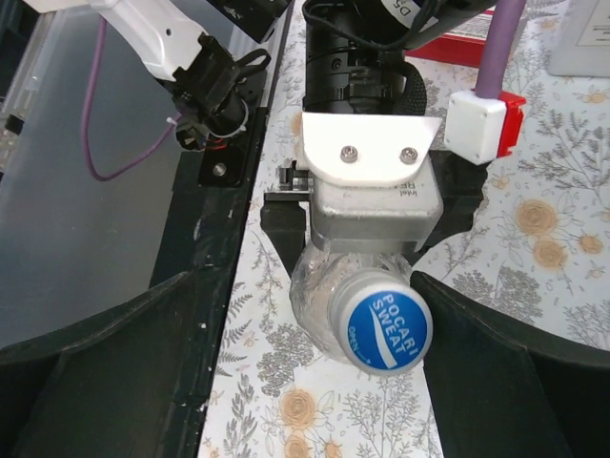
What's the camera depth reading for the bottle near x=356, y=307 in centimeters? A rough figure will do. Answer: Approximately 11 centimetres.
How far off is the label near x=388, y=324 from whoever took this picture in centimeters? A rough figure will do. Answer: Approximately 11 centimetres.
